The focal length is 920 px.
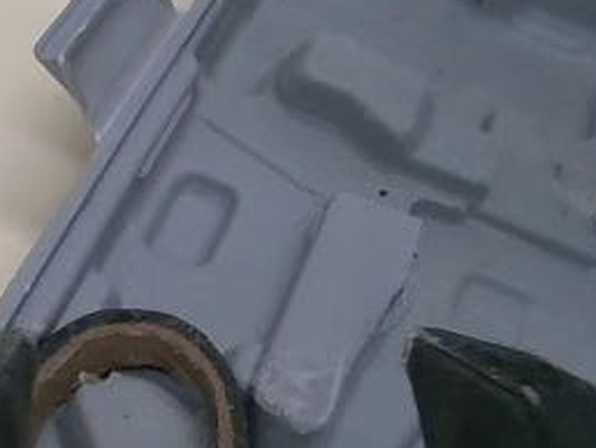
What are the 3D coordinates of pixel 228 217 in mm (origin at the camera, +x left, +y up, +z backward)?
(14, 1, -184)

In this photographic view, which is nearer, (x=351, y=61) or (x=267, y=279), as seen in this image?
(x=267, y=279)

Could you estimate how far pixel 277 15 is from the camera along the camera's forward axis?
22.9cm

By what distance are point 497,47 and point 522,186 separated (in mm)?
49

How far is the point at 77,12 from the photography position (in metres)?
0.166

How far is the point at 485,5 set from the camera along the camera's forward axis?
0.804 ft

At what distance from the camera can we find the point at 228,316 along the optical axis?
16.7cm

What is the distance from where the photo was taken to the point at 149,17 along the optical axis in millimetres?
184

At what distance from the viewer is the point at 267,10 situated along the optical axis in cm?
22.9

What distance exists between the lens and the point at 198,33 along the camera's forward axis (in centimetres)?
19.6

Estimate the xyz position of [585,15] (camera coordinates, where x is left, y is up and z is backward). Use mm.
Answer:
(-71, 52, -245)

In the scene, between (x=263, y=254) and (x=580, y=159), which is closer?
(x=263, y=254)

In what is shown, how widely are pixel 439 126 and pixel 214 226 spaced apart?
55 millimetres

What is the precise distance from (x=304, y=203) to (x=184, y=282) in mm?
33

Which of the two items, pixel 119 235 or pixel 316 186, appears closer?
pixel 119 235

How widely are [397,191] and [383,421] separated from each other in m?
0.052

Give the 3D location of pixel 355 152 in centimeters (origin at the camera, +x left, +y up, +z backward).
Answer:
(-1.2, 1.5, -19.9)

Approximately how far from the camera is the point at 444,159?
199 mm

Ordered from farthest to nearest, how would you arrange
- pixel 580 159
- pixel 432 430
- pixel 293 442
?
pixel 580 159 → pixel 293 442 → pixel 432 430

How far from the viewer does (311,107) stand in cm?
20.0

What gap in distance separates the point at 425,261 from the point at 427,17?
78 mm

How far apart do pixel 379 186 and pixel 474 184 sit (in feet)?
0.065

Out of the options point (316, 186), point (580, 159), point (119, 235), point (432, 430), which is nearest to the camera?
point (432, 430)
